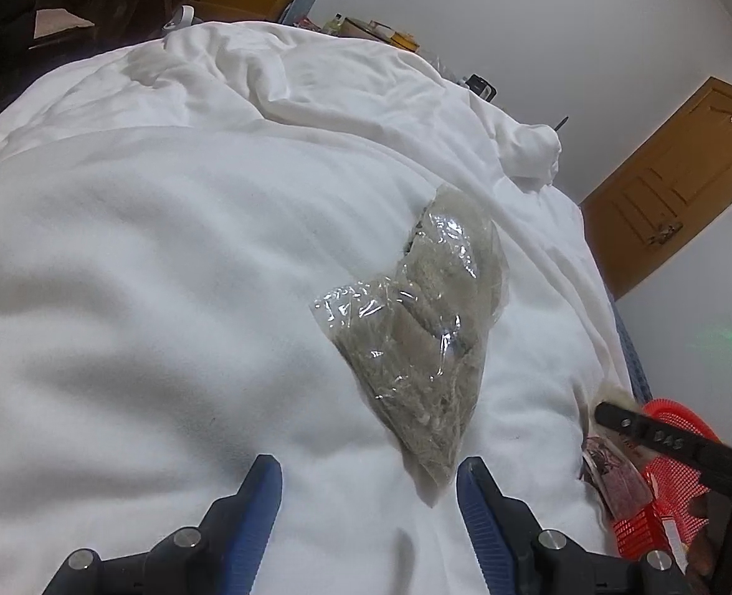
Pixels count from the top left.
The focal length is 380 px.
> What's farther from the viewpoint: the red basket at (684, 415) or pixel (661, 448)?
That's the red basket at (684, 415).
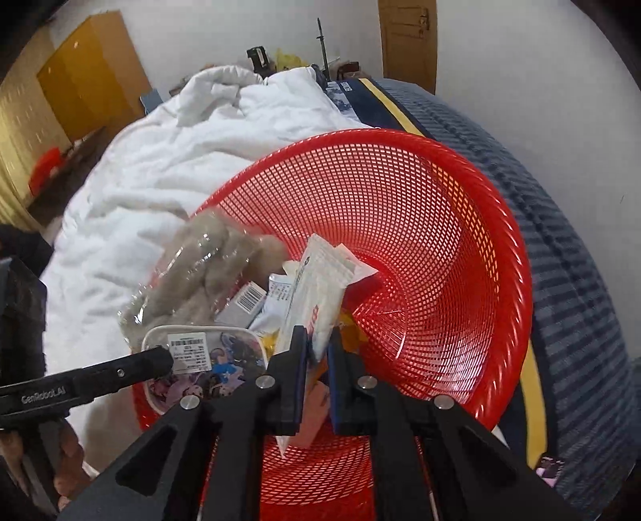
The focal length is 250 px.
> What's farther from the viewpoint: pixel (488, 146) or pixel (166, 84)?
That's pixel (166, 84).
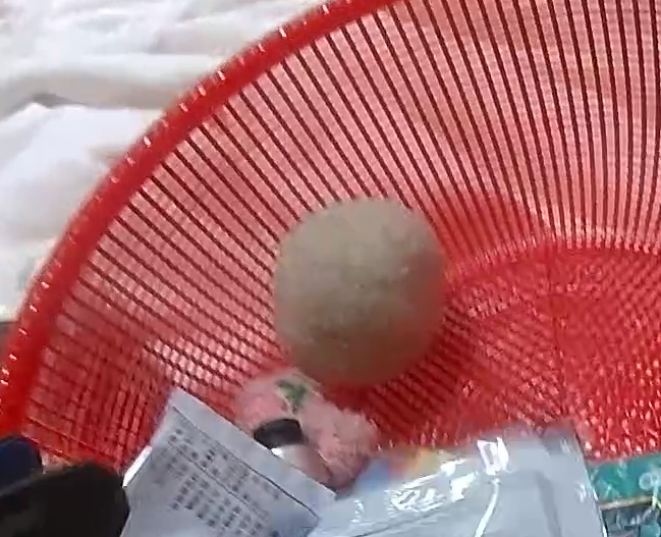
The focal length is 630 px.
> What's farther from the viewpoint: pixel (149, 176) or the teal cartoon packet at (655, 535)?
That's pixel (149, 176).
